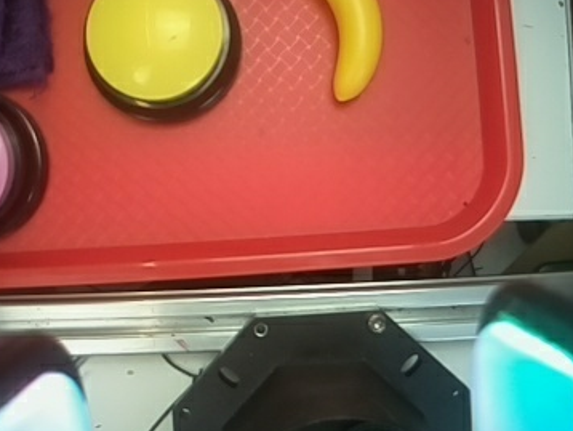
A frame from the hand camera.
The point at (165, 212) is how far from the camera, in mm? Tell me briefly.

It's about 312 mm away.

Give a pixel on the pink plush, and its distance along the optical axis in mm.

I can't answer that: there isn't a pink plush in the photo.

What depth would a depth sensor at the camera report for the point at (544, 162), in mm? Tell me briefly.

Looks like 325 mm.

